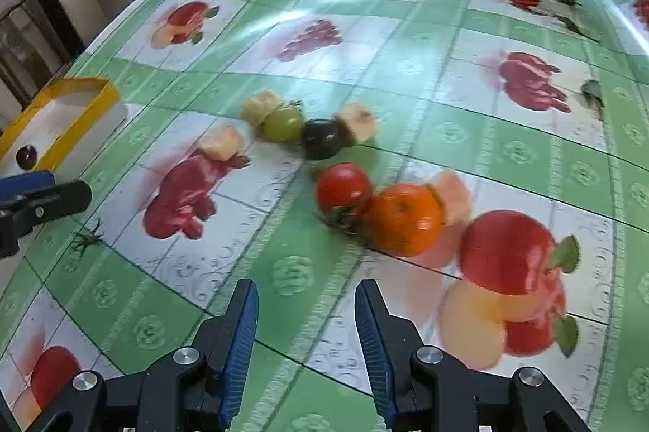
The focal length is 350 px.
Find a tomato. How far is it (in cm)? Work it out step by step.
Pixel: (342, 186)
Edges: (316, 194), (371, 184)
Span in pixels = sqrt((371 - 316)^2 + (194 - 184)^2) = 56 px
Actual span ≈ 2.9 cm
Depth = focal length * actual span / span in pixels = 350 * 2.9 / 56 = 18.1 cm
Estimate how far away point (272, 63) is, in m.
0.309
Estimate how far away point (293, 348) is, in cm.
15.5
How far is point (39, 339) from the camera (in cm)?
18.2
